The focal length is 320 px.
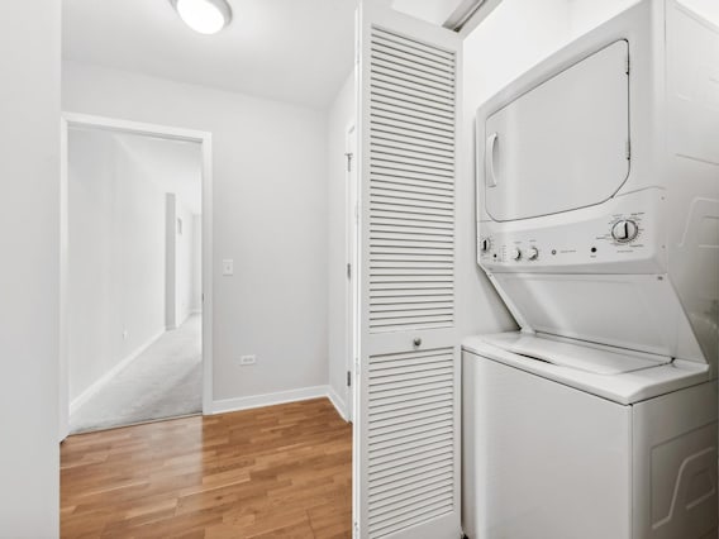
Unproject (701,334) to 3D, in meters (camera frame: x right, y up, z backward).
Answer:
(1.04, -0.20, -0.92)

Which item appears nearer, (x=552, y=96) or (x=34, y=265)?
(x=34, y=265)

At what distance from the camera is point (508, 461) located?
1.15 m

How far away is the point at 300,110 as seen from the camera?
2993mm

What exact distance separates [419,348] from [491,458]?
51cm

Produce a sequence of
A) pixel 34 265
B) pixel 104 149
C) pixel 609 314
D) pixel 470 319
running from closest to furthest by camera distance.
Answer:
pixel 34 265 → pixel 609 314 → pixel 470 319 → pixel 104 149

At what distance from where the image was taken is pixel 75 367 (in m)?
2.77

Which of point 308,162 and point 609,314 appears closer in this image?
point 609,314

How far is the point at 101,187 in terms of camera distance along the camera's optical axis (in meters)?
3.36

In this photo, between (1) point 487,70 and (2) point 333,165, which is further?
(2) point 333,165

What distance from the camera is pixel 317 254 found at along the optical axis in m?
3.09

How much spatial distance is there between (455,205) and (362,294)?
1.85 ft

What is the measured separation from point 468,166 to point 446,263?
20.2 inches

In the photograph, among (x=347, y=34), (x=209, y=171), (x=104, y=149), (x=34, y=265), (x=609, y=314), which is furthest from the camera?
(x=104, y=149)

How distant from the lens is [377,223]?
48.0 inches

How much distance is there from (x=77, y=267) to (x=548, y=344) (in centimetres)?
363

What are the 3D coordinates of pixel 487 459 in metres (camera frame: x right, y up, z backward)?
(0.51, -0.76, -1.25)

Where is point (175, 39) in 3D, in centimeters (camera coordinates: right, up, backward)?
(-121, 152, -217)

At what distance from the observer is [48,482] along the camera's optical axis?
0.72 metres

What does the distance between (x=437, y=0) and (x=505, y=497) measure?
1.95 meters

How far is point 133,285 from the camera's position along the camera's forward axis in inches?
171

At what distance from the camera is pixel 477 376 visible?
1.31 meters

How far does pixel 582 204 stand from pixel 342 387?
225 centimetres
